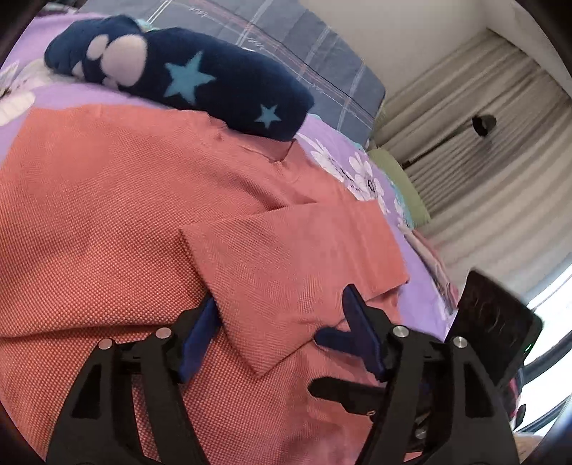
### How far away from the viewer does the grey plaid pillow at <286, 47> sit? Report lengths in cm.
Estimated at 63.7 centimeters.

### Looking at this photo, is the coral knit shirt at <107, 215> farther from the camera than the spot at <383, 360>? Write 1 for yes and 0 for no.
1

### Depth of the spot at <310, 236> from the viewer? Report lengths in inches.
7.5 inches or so.

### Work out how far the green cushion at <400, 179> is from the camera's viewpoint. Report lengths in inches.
It's about 43.4 inches away.

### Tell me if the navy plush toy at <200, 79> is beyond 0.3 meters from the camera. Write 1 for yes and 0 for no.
0

